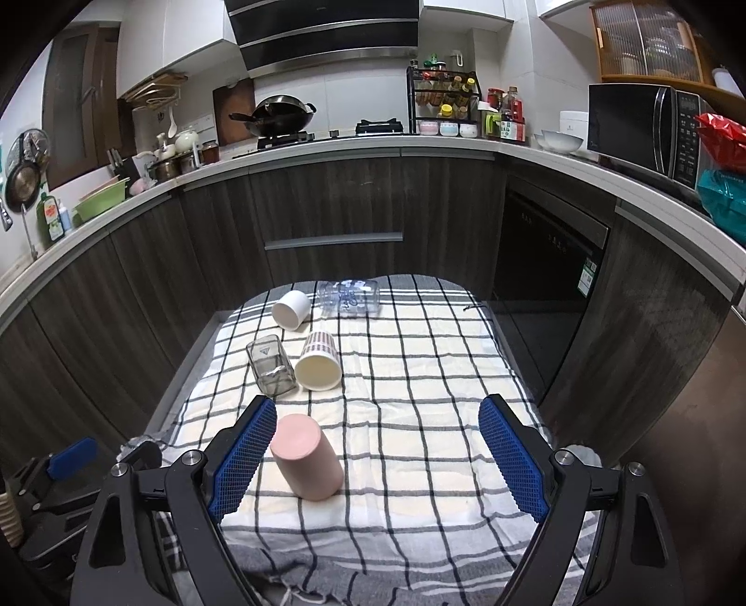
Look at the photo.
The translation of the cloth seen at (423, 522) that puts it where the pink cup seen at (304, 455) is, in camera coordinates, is 13 centimeters left, 11 centimeters up and 2 centimeters back.
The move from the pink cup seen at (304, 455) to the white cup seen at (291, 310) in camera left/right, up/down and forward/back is 10 centimeters left, 15 centimeters up and 30 centimeters forward.
